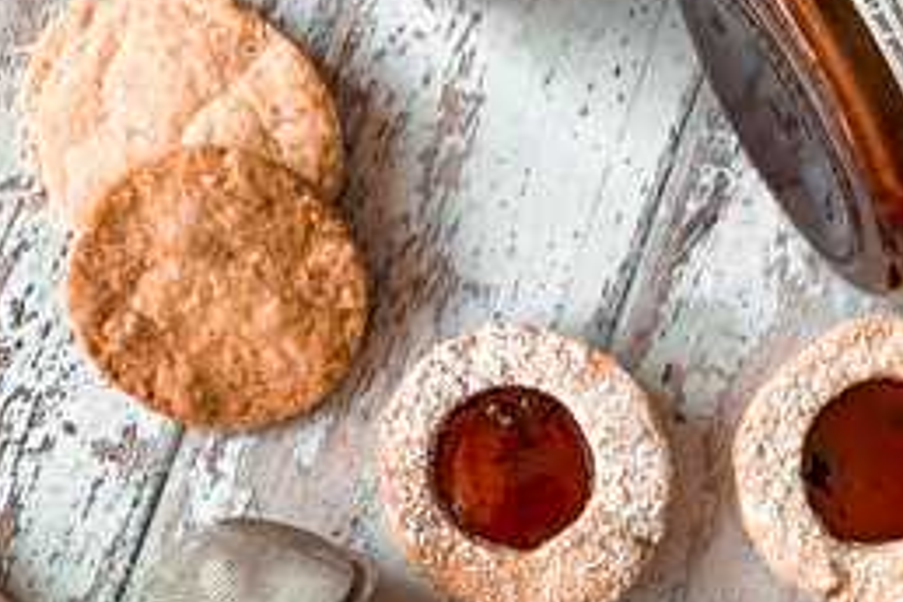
Find the distance between the round plain cookie at pixel <169, 89> and the camera. Use centimetres. Answer in JSON.
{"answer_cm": 61.8}
